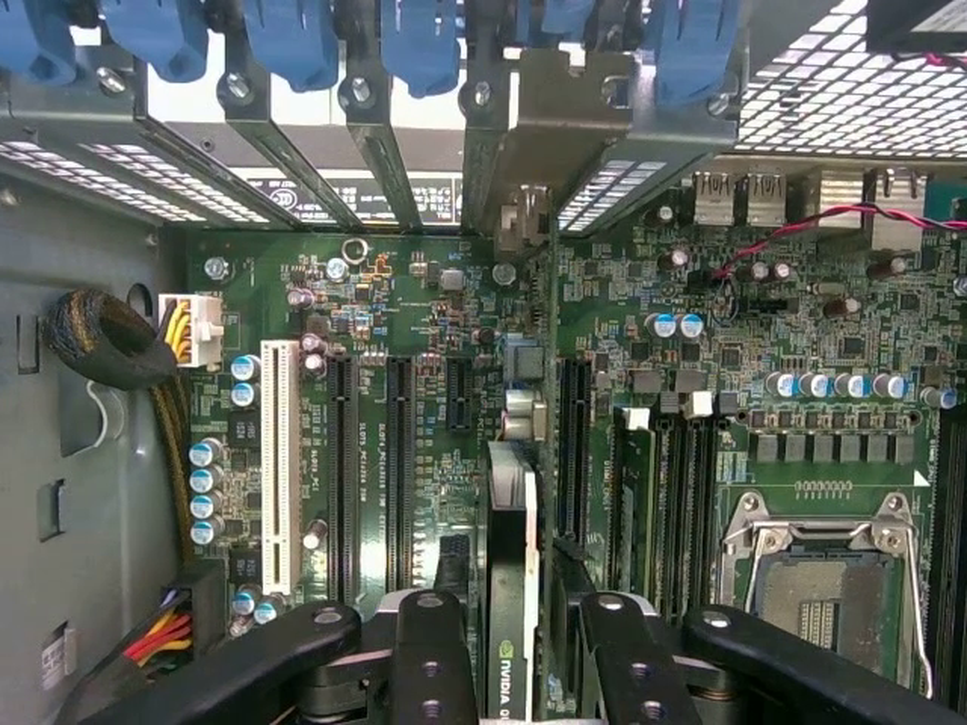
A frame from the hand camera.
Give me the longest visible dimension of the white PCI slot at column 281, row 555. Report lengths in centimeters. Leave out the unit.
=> 8.5
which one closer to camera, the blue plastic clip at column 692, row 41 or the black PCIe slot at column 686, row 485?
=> blue plastic clip
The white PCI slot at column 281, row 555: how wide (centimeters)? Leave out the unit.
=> 1.2
